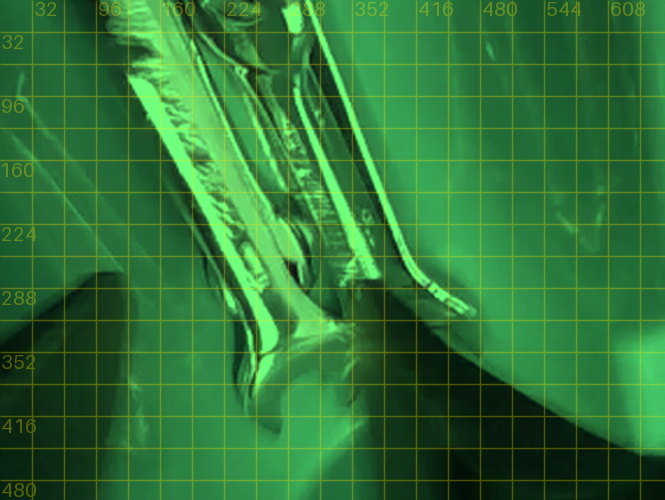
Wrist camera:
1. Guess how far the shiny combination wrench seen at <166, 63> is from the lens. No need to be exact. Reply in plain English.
Looking through the camera, the shiny combination wrench seen at <166, 63> is about 17 centimeters away.
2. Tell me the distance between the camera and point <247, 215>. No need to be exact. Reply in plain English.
Relative to the camera, point <247, 215> sits at a depth of 20 centimeters.
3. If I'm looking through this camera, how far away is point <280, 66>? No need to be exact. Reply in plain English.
Along the camera's viewing axis, point <280, 66> is 18 centimeters out.
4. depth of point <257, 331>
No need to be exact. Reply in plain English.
The distance from the camera to point <257, 331> is 21 centimeters.
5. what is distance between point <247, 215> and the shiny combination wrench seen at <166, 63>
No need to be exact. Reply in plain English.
Between point <247, 215> and the shiny combination wrench seen at <166, 63>, the distance is 4 centimeters.
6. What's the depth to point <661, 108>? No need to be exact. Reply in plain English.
The image puts point <661, 108> at a depth of 14 centimeters.
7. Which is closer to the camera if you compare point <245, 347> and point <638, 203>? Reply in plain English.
Measured from the camera, the closer of point <245, 347> and point <638, 203> is point <638, 203>.
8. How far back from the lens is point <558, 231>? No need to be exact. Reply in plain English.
The distance between the lens and point <558, 231> is 20 centimeters.
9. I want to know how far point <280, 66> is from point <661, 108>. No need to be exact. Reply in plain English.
Measured in 3D, the distance from point <280, 66> to point <661, 108> is 8 centimeters.
